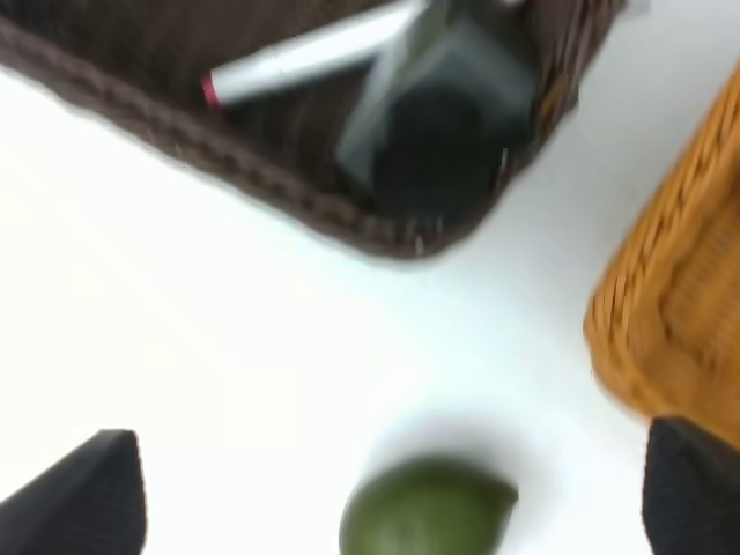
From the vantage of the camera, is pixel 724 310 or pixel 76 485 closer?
pixel 76 485

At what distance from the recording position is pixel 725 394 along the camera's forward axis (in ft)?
1.019

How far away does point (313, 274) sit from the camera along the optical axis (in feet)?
1.149

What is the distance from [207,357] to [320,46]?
16.0 centimetres

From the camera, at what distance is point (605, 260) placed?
33.7 centimetres

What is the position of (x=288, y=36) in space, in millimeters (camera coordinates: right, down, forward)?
(-37, -116, 329)

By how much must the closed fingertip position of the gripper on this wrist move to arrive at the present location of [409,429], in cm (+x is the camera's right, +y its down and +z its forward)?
(1.6, 4.1, 22.2)

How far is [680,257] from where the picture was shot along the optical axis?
313mm

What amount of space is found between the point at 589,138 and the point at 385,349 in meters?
0.142

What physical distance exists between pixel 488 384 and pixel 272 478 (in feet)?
0.380

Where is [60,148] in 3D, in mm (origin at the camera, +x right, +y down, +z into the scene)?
(-159, -70, 365)

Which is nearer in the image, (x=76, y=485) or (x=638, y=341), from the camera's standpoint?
(x=76, y=485)

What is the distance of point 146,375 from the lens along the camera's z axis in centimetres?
35.3

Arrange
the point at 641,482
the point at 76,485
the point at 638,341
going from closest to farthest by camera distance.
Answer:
the point at 76,485 < the point at 638,341 < the point at 641,482

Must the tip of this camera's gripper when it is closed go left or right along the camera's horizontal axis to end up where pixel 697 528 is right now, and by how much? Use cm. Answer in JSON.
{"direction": "right", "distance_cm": 4.3}

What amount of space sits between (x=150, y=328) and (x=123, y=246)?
0.045 m

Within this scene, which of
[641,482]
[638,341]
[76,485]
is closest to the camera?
[76,485]

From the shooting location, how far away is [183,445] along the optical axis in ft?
1.146

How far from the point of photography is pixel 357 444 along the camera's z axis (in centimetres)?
34.3

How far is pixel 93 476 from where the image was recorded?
0.332ft

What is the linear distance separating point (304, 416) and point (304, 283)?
0.066 meters

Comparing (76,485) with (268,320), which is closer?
(76,485)

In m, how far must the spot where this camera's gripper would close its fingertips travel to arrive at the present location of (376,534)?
0.195

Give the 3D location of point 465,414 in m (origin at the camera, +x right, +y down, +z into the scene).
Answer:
(0.048, 0.064, 0.340)

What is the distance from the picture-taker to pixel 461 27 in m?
0.260

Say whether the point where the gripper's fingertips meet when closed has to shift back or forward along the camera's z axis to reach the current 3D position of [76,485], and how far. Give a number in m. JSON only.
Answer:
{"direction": "back", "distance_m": 0.022}

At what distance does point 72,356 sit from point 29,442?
47 mm
